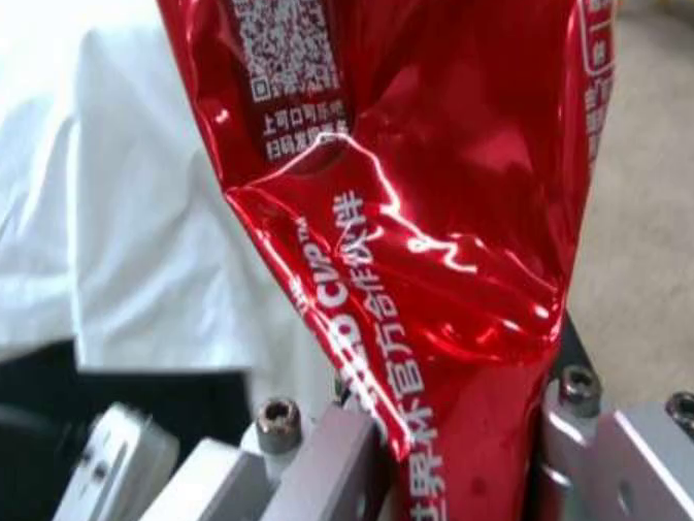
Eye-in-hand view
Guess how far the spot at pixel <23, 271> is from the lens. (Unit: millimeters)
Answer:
It's 361 millimeters away.
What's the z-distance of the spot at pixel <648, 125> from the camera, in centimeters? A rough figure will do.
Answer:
The spot at pixel <648, 125> sits about 123 centimeters away.
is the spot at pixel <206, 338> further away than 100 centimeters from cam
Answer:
no
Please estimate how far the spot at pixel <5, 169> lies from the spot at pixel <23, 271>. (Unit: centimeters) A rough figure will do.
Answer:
Straight line: 5 centimeters.
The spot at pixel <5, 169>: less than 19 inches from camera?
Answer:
yes
